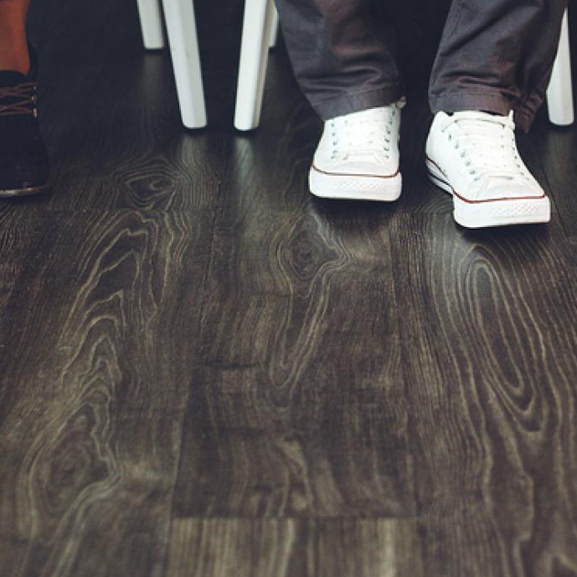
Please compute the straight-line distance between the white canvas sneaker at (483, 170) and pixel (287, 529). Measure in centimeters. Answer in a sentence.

Pixel (287, 529) lies at a distance from the white canvas sneaker at (483, 170) of about 65.2 cm.

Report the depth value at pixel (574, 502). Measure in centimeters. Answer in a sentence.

Pixel (574, 502) appears at a camera distance of 179.8 cm.

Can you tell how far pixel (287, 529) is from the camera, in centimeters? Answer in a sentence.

Pixel (287, 529) lies at roughly 176.3 cm from the camera.

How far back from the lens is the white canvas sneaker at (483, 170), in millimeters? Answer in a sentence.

Seen from the camera, the white canvas sneaker at (483, 170) lies at a depth of 2303 mm.

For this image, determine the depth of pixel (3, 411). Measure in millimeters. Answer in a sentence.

The depth of pixel (3, 411) is 1928 mm.

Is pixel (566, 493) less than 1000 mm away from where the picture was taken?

no

